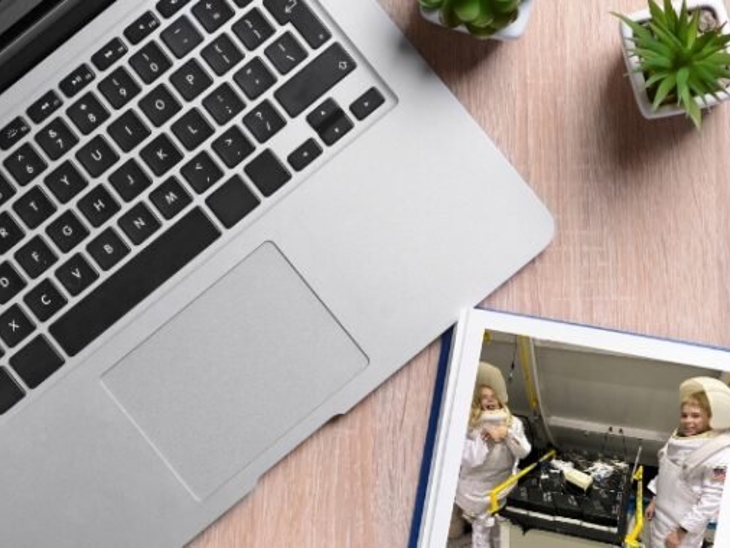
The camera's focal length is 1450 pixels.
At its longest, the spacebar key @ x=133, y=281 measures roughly 4 inches.
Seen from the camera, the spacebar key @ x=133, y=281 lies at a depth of 26 inches.
